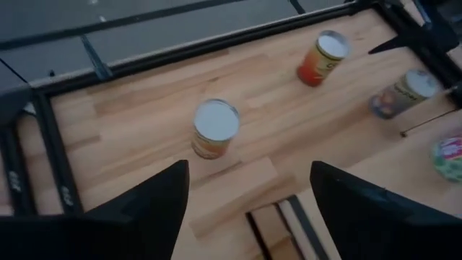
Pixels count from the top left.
* **tool tip to the can near (217,115) along axis:** 23.5 cm
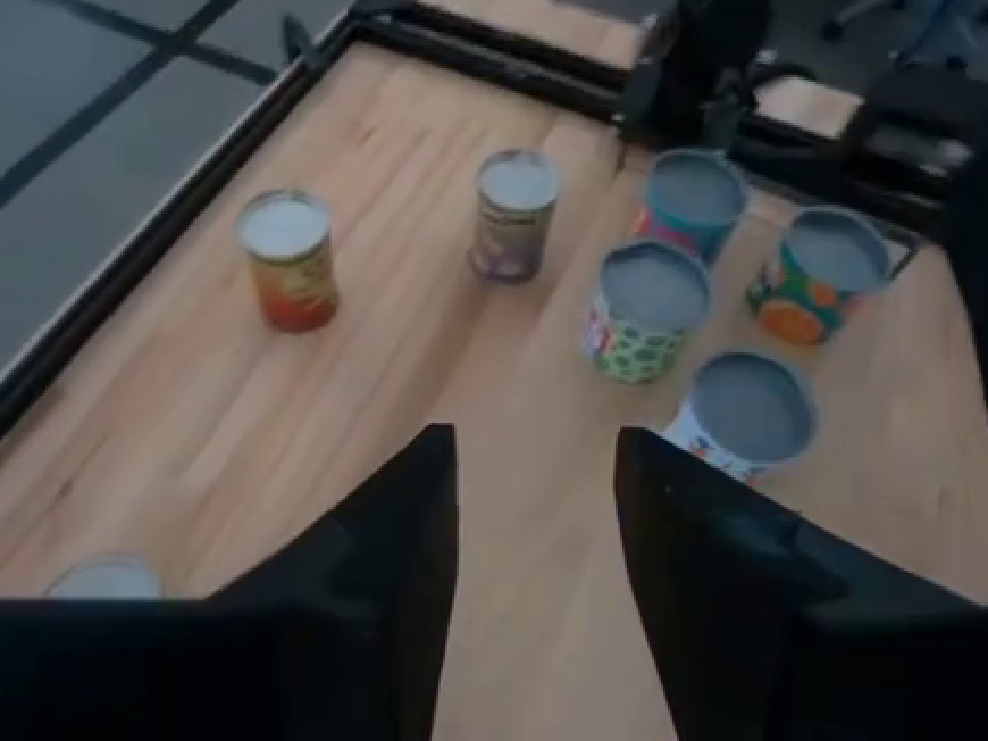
* **tool tip to the lid near (755,410) along axis:** 24.5 cm
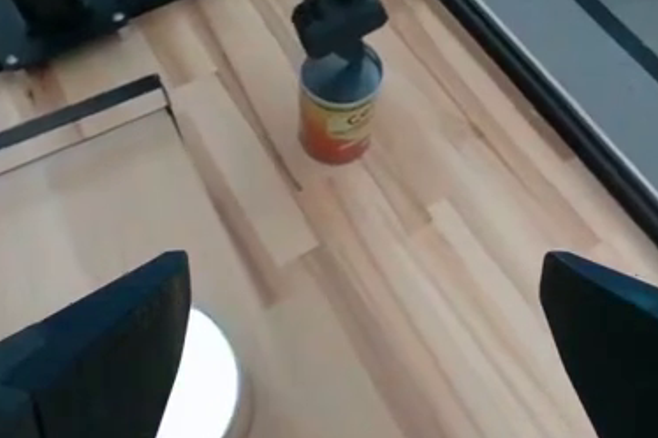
* **tool tip to the labelled can near (343,80) along axis:** 34.2 cm
